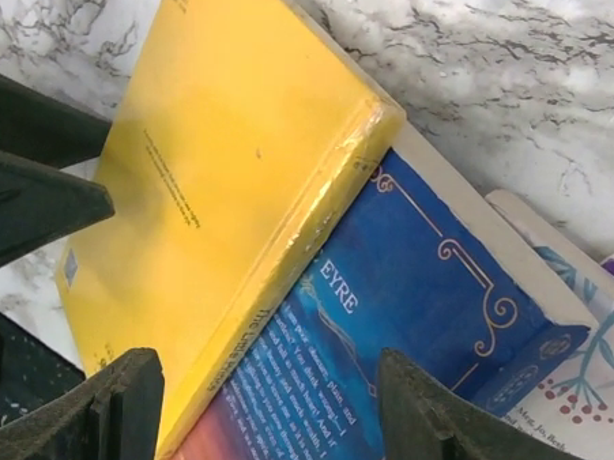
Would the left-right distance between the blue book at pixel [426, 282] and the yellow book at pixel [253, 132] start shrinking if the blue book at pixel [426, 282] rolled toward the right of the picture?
No
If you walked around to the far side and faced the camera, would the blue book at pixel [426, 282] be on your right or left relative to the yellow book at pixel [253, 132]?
Left
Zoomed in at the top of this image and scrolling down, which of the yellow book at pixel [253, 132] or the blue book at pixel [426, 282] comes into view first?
The yellow book
